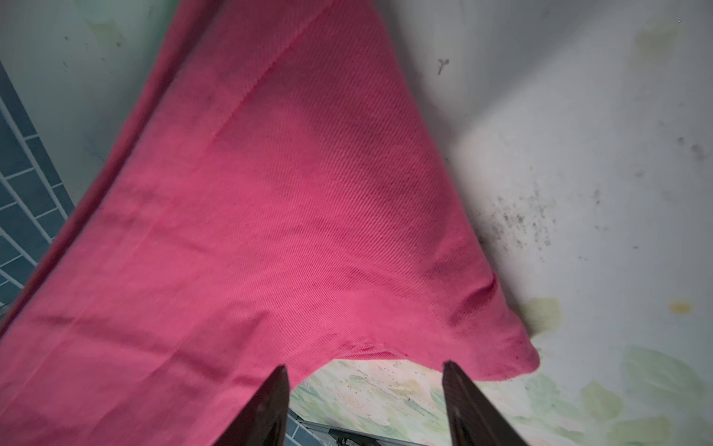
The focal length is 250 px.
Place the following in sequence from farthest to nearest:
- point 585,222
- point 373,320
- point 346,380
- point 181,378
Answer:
point 346,380, point 181,378, point 373,320, point 585,222

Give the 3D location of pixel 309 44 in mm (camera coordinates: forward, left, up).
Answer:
(90, 18, 62)

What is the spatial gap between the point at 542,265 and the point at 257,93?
0.163 metres

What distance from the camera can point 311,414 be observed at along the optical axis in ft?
2.102

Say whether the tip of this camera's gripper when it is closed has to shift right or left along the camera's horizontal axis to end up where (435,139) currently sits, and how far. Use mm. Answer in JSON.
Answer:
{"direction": "right", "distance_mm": 38}

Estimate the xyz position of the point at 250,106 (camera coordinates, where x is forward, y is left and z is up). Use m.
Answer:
(0.108, 0.046, 0.049)

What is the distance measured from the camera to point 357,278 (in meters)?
0.148

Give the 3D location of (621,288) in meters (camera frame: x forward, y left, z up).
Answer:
(0.126, -0.133, -0.028)

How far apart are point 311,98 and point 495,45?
7.2cm

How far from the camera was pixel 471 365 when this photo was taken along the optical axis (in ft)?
0.492

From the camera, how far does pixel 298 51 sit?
0.092 metres

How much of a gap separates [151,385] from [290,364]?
110 mm

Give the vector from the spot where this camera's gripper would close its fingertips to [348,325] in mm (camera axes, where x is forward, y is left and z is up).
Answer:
(112, 8, -24)

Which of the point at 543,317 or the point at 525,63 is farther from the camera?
the point at 543,317

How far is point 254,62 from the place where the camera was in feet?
0.322

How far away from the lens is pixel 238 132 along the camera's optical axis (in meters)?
0.116

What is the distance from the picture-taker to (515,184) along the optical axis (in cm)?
12.0

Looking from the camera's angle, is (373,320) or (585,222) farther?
(373,320)

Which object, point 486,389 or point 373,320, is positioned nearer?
point 373,320

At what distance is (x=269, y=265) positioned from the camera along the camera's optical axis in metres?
0.166

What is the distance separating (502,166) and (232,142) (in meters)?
0.128

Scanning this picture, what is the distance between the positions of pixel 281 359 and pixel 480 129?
235 mm

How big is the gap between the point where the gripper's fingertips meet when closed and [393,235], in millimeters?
52

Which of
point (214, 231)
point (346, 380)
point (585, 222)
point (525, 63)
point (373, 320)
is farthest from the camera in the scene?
point (346, 380)

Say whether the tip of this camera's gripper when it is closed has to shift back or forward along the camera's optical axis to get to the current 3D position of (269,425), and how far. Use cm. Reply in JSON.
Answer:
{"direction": "back", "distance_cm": 2.5}

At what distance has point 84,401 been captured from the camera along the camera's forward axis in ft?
0.571

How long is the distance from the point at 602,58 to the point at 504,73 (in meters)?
0.029
